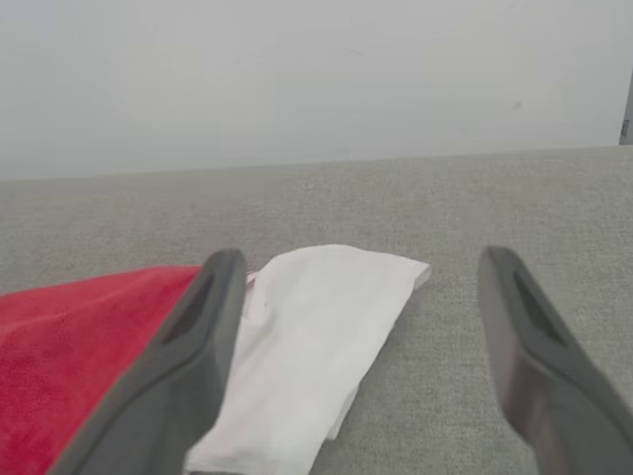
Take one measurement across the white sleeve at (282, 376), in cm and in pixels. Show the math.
True size ≈ 10.9 cm
Endpoints: (228, 472), (356, 249)
Apparent size = √((356 − 228)² + (472 − 249)²) = 257 px
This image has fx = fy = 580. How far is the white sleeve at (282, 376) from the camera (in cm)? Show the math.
Distance = focal length × true size / apparent size = 580 × 10.9 / 257 = 24.6 cm
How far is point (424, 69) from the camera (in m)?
0.54
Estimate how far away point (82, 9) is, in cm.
52.1
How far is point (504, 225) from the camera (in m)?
0.33
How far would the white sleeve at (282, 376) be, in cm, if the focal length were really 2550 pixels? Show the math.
Distance = focal length × true size / apparent size = 2550 × 10.9 / 257 = 108.2 cm
